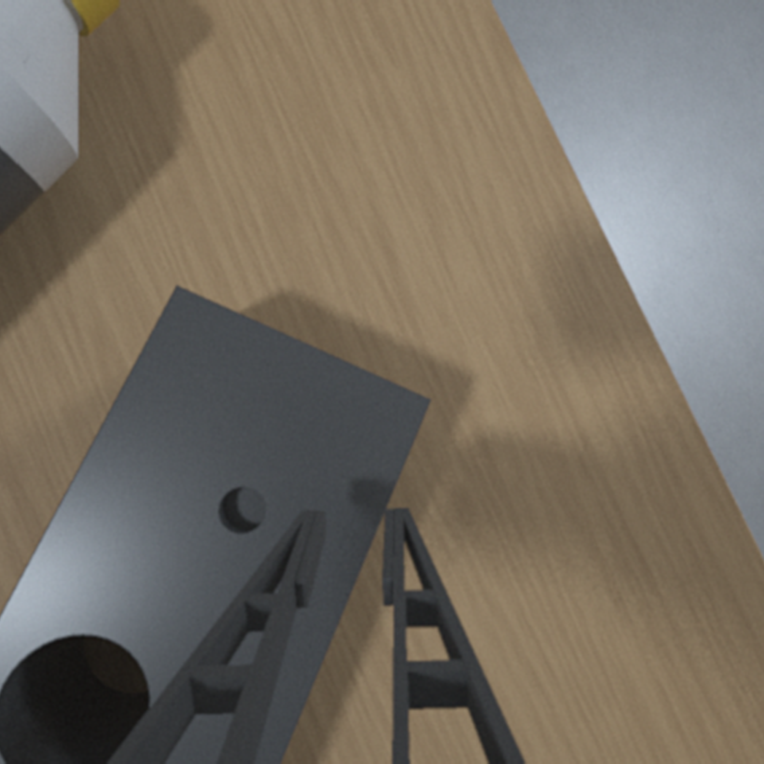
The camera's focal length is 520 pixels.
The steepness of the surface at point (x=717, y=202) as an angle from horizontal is 0 degrees.
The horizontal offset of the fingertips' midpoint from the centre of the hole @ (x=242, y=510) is 2.5 centimetres.
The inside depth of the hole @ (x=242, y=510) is 0.6 centimetres.
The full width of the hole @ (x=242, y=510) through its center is 1.1 centimetres.
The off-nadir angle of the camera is 11 degrees.
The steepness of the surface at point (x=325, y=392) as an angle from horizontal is 0 degrees.
